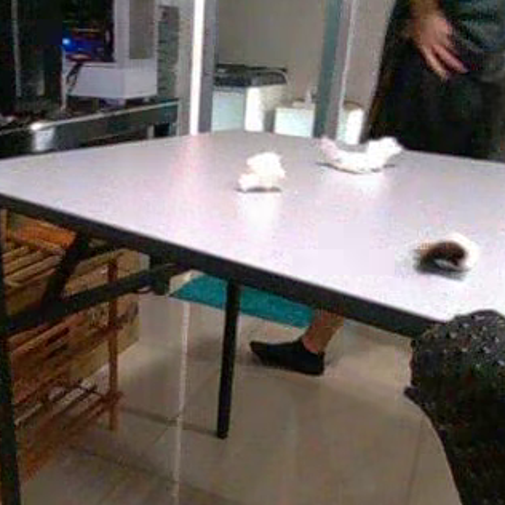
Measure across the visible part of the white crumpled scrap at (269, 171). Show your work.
Physical span ≈ 5.2 cm
Opposite edges: (243, 171), (285, 171)
Span in the image = 285 − 243 = 42 px
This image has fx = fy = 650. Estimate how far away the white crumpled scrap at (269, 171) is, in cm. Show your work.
Distance from the camera = focal length × physical span / span in the image = 650 × 5.2 / 42 = 80.5 cm
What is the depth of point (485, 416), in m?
0.08
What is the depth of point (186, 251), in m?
0.60
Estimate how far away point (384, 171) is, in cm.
93.6
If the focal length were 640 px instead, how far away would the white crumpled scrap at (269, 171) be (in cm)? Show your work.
Distance from the camera = focal length × physical span / span in the image = 640 × 5.2 / 42 = 79.2 cm
